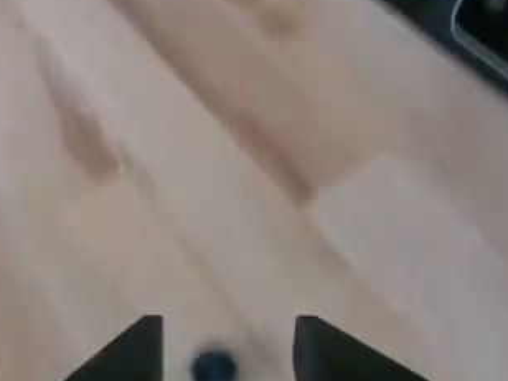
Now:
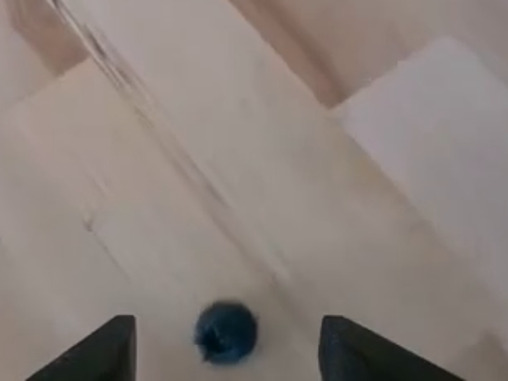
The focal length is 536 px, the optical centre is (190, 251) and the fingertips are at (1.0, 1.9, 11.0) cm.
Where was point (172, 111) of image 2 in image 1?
[179, 208]
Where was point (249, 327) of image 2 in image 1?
[232, 370]
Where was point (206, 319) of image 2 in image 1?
[199, 362]
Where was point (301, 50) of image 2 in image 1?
[277, 163]
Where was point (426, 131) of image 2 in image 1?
[372, 223]
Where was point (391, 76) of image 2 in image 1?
[345, 184]
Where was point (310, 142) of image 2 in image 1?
[283, 232]
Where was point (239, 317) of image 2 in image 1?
[224, 362]
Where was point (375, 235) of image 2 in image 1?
[331, 299]
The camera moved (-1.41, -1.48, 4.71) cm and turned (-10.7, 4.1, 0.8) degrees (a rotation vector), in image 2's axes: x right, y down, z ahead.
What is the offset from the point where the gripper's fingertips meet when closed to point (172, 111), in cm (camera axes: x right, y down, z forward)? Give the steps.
Same point in image 1: (179, 208)
Lens distortion: small
Without the rotation = (179, 208) rotated by (10.7, -4.1, -0.8) degrees = (138, 104)
Shift in x = 138 - 172 = -34 px
Pixels from centre = 138 - 190 = -52 px
Depth = (focal length * move right - pixels from centre * move ahead) / shift = (536 * (-1.41) - (-52) * 4.71) / (-34) = (-755.76 - (-244.92)) / (-34) = -510.84 / (-34) = 15.0 cm
Right of the camera = (x - centre x) * depth / focal length = (172 - 190) * 15.0 / 536 = -0.5 cm
Down from the camera = (y - centre y) * depth / focal length = (111 - 251) * 15.0 / 536 = -3.9 cm
Offset = (right, down, depth) - fingertips = (-0.5, -3.9, 15.0) - (1.0, 1.9, 11.0) = (-1.5, -5.8, 4.0) cm
If I closed now, would that point be between the fingertips? no
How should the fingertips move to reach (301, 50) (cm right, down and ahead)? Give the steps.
Same point in image 1: (277, 163)
Lens distortion: small
Without the rotation = (277, 163) rotated by (10.7, -4.1, -0.8) degrees = (239, 56)
Shift in x = 239 - 301 = -62 px
Pixels from centre = 239 - 190 = 49 px
Depth = (focal length * move right - pixels from centre * move ahead) / shift = (536 * (-1.41) - 49 * 4.71) / (-62) = (-755.76 - 230.79) / (-62) = -986.55 / (-62) = 15.9 cm
Right of the camera = (x - centre x) * depth / focal length = (301 - 190) * 15.9 / 536 = 3.3 cm
Down from the camera = (y - centre y) * depth / focal length = (50 - 251) * 15.9 / 536 = -6.0 cm
Offset = (right, down, depth) - fingertips = (3.3, -6.0, 15.9) - (1.0, 1.9, 11.0) = (2.3, -7.9, 4.9) cm
If I closed now, would that point be between the fingertips? no
